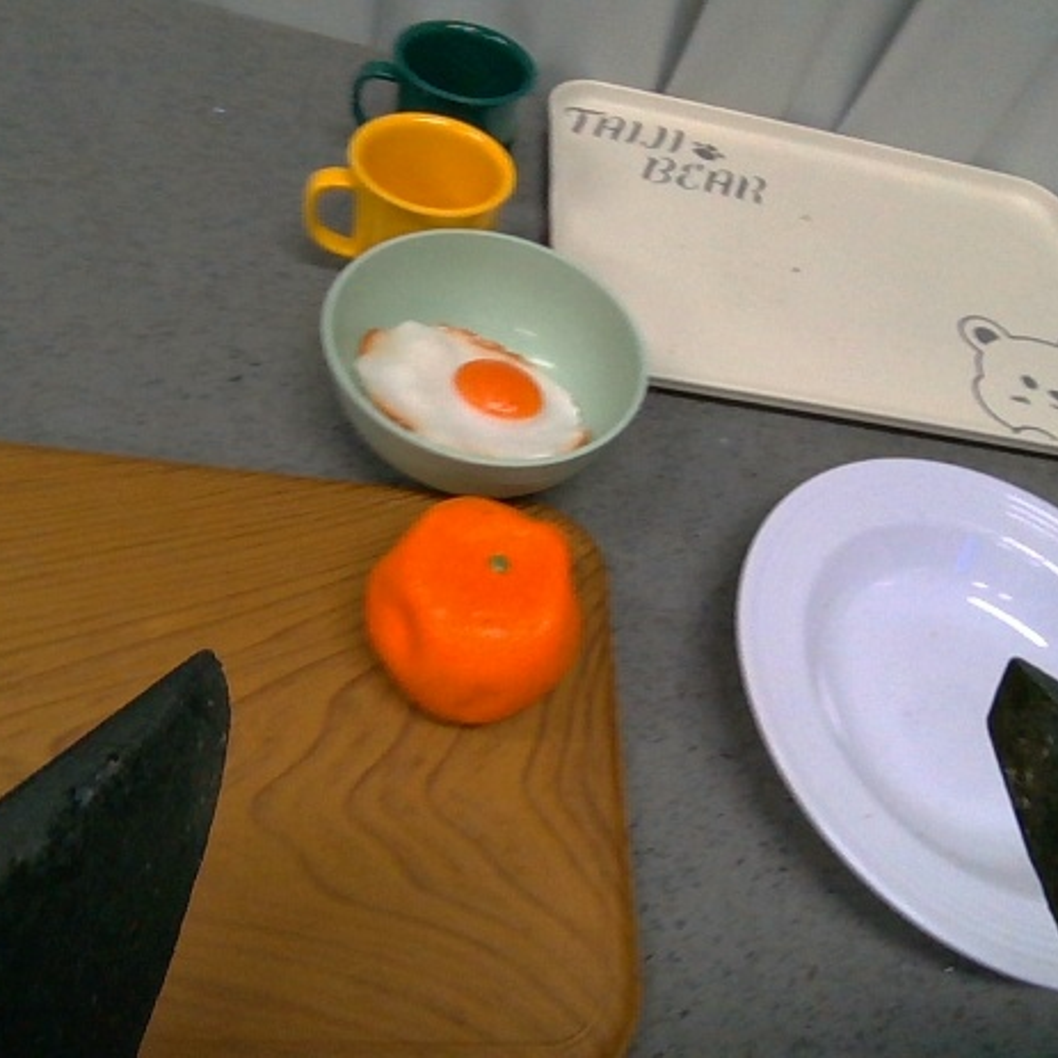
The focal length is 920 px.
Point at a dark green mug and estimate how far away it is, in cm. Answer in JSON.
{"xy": [455, 69], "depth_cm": 50.1}
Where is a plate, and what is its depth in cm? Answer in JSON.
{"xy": [816, 270], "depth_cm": 54.8}
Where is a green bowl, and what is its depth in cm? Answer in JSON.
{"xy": [501, 286], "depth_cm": 41.9}
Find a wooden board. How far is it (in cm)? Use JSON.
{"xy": [414, 887], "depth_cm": 28.4}
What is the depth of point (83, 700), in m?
0.294
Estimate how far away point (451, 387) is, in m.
0.390
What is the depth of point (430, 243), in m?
0.399
